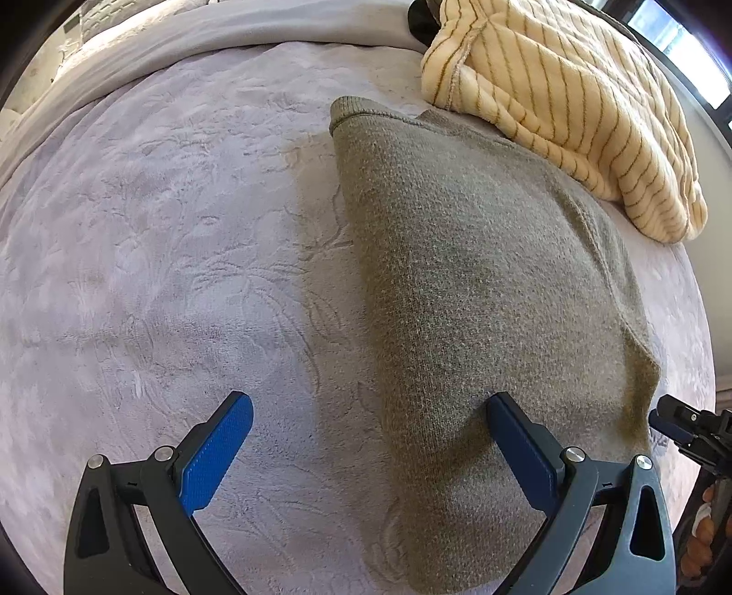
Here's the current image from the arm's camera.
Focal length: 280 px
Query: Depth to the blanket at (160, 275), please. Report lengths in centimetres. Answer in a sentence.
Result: Its depth is about 13.2cm.
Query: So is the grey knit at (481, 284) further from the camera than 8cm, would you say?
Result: Yes.
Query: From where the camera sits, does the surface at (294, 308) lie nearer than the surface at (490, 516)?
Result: No.
